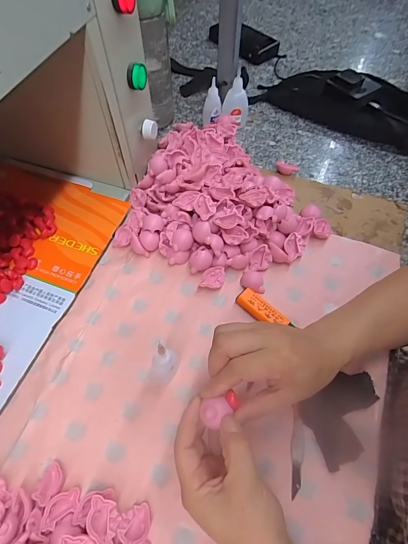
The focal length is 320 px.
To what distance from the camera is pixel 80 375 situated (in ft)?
1.14

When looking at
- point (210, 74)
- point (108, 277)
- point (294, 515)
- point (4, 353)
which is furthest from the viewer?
point (210, 74)

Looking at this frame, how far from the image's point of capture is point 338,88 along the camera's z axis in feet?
1.97

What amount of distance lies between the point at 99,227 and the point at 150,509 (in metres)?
0.34

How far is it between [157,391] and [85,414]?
8.0cm

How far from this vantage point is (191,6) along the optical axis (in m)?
0.82

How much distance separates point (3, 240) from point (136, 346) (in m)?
0.23

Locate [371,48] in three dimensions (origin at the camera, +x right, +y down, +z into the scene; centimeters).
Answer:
(35.4, -47.0, 72.3)

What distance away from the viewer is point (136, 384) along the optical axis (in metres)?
0.35

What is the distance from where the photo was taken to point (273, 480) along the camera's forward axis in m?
0.30

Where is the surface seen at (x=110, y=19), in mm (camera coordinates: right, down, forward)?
(-96, -257, 343)

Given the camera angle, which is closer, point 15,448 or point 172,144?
point 15,448

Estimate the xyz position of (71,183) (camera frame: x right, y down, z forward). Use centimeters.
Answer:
(-20.2, -13.3, 49.2)

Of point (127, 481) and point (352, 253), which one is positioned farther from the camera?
point (352, 253)

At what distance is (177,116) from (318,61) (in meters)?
0.34

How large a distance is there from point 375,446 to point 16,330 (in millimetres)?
409

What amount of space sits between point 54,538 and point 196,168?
421 millimetres

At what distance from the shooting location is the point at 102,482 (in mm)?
294

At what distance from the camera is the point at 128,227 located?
1.427ft

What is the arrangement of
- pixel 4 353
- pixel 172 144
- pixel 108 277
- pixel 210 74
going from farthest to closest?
pixel 210 74, pixel 172 144, pixel 108 277, pixel 4 353

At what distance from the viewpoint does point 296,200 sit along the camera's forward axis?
494 mm

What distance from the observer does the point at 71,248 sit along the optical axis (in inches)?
16.82

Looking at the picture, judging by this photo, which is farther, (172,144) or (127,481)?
(172,144)
